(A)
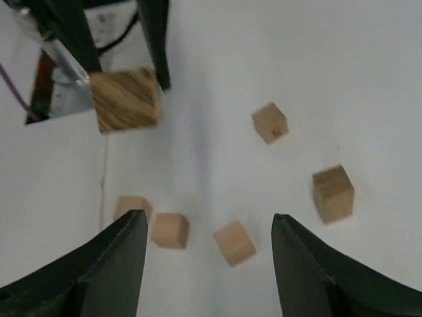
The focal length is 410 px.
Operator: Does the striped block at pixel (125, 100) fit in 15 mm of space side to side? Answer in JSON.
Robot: {"answer": false}
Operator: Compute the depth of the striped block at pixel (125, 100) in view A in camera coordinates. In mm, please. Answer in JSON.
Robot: {"answer_mm": 202}
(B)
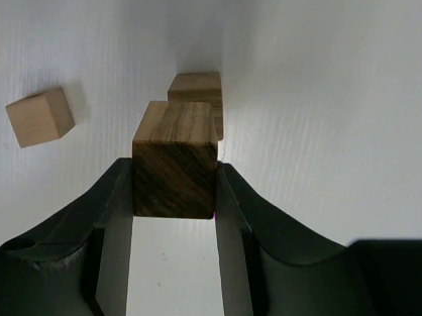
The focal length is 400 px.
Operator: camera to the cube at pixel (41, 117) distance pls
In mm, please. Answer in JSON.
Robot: {"answer_mm": 255}
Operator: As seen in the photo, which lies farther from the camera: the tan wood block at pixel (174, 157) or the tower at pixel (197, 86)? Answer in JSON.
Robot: {"answer": "tower"}
